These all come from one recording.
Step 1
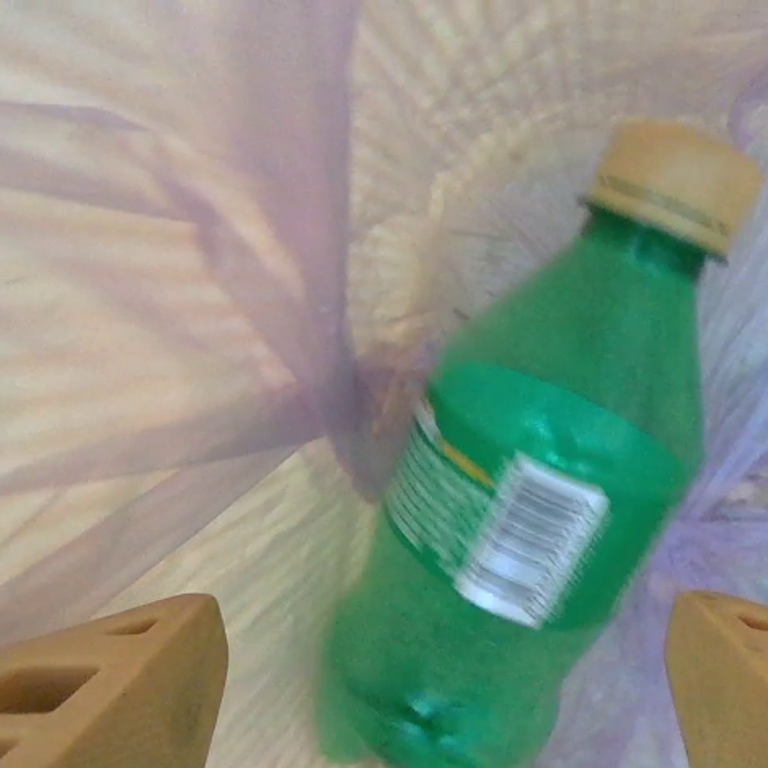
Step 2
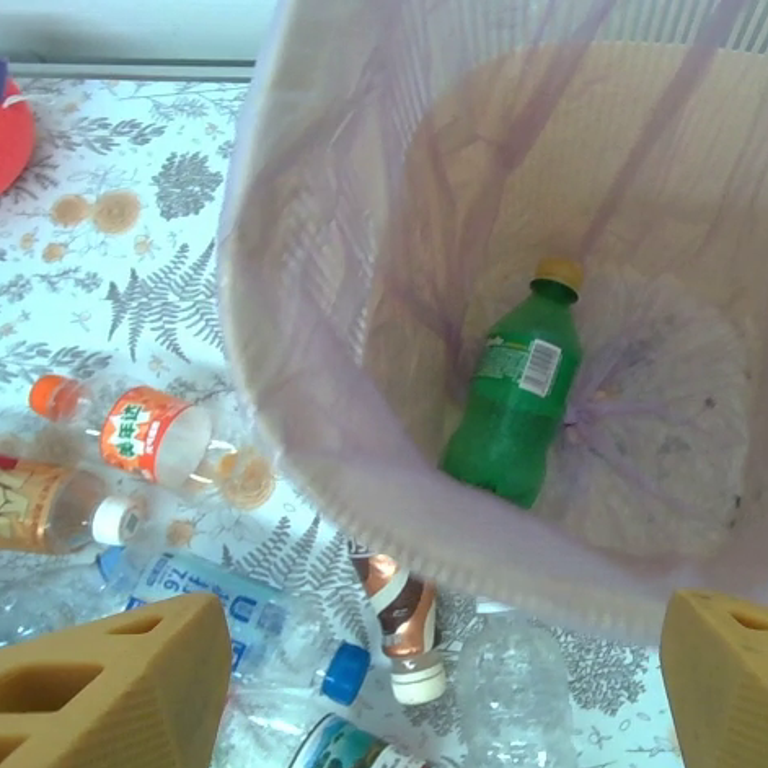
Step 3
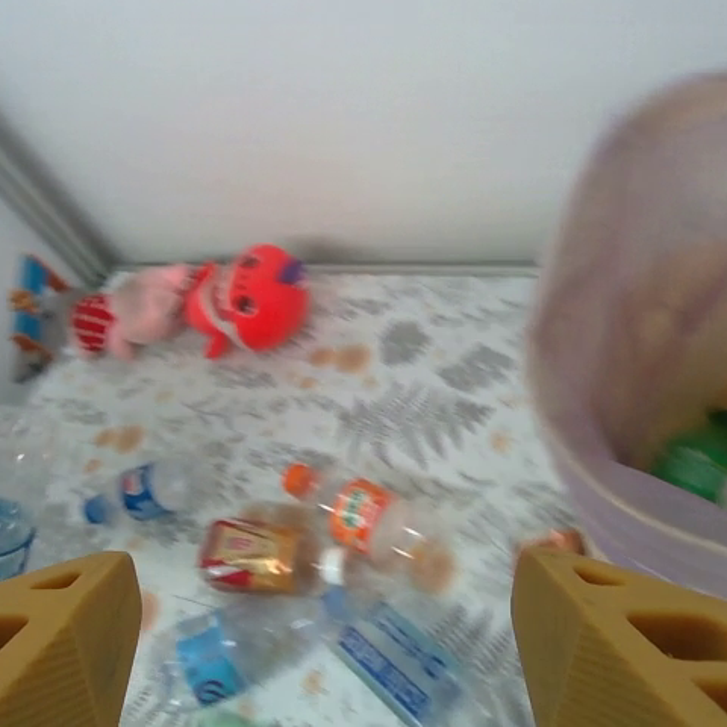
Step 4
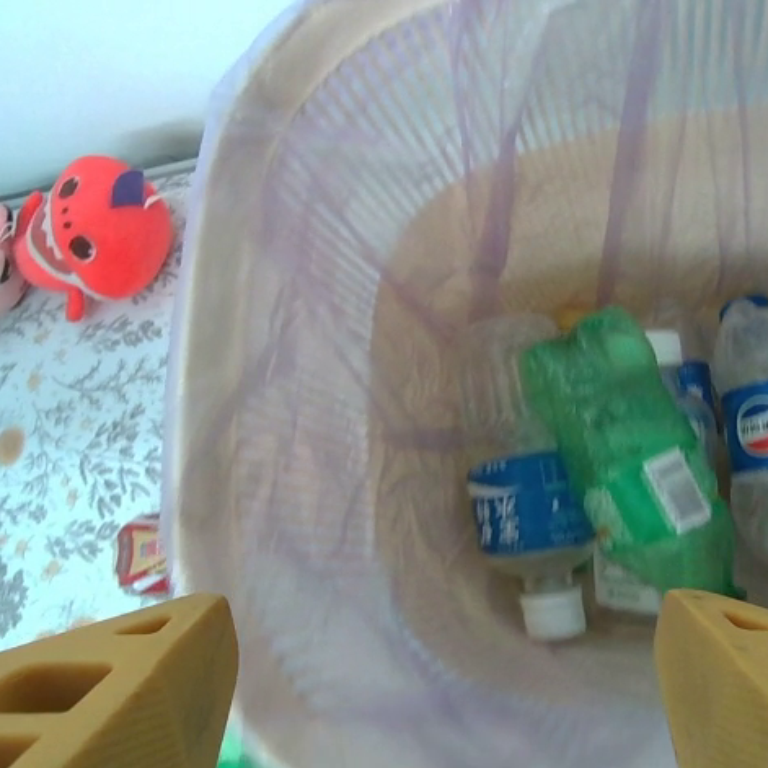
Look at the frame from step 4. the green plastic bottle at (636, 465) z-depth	26.9 centimetres
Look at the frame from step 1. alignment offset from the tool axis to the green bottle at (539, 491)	right by 1.8 centimetres, up by 0.1 centimetres
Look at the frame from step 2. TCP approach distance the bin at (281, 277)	8.9 centimetres
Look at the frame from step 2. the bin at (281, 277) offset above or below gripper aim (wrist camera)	up by 2.6 centimetres
